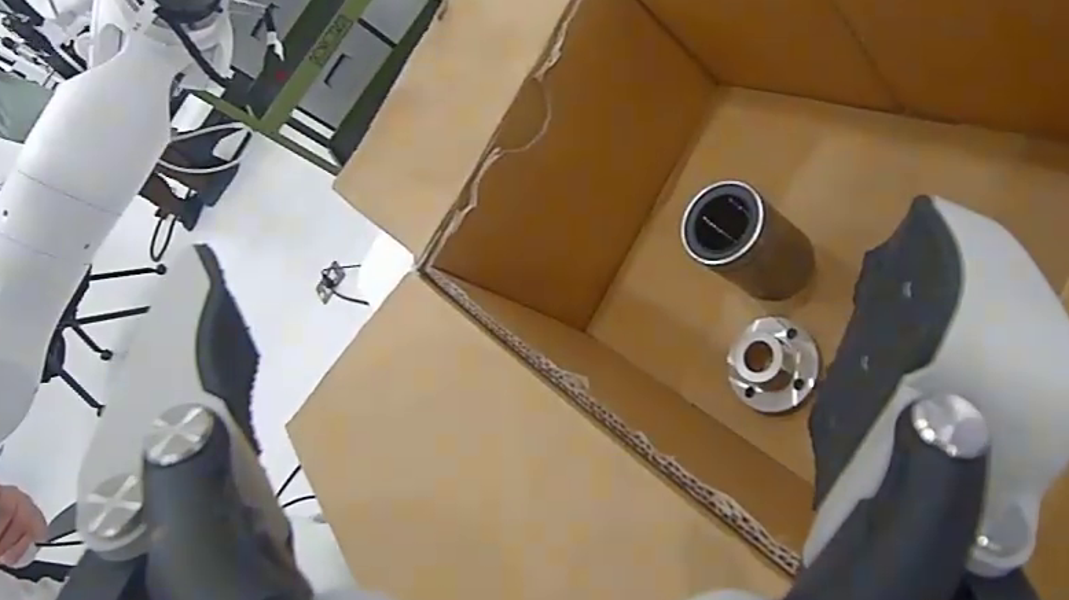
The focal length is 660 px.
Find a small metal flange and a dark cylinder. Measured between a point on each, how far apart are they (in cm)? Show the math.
Small metal flange: at (768, 364), depth ≈ 38.7 cm
Dark cylinder: at (746, 239), depth ≈ 35.1 cm
Difference across the image ≈ 8.0 cm
Depth difference = 38.7 - 35.1 = 3.6 cm
Straight-line distance = √(difference across the image² + depth difference²) = √(8.0² + 3.6²) = 8.8 cm
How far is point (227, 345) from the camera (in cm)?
10.1
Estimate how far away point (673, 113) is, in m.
0.483
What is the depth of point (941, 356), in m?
0.076
